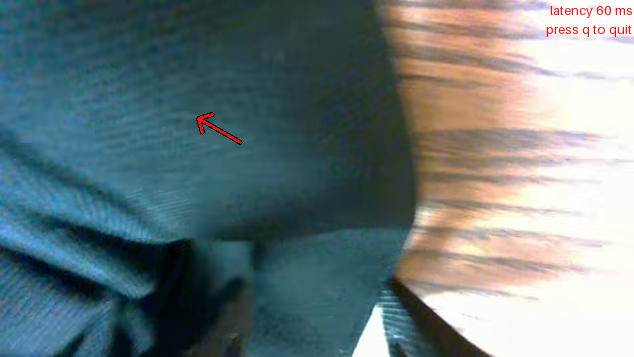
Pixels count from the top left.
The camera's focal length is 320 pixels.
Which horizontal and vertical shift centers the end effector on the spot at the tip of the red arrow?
Adjust 24 mm to the left and 54 mm up.
